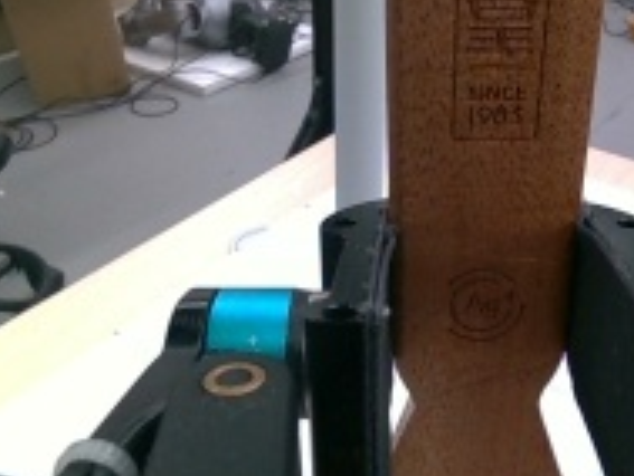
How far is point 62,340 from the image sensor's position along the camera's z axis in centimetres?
50.1

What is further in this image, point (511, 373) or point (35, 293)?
point (35, 293)

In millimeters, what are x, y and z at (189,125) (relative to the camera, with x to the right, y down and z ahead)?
(-365, -331, 2201)

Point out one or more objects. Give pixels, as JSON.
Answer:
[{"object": "spatula", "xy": [501, 229]}]

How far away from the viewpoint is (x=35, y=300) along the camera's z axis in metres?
1.354

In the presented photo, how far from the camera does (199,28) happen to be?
2.534 meters

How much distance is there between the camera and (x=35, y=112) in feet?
7.477

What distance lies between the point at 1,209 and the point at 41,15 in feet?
2.081

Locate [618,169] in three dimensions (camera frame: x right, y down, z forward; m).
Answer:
(0.305, -0.070, 0.703)

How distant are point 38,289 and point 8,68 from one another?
1369mm

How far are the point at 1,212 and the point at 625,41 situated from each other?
2.375m

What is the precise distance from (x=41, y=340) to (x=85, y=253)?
121.2 centimetres

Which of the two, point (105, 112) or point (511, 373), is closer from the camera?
point (511, 373)

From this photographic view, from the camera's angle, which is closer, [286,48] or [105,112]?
[105,112]

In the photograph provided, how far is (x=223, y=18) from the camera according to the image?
8.315 feet

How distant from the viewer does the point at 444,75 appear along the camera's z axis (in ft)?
0.267

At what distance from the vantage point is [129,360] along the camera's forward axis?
1.590 feet

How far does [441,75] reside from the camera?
3.21 inches
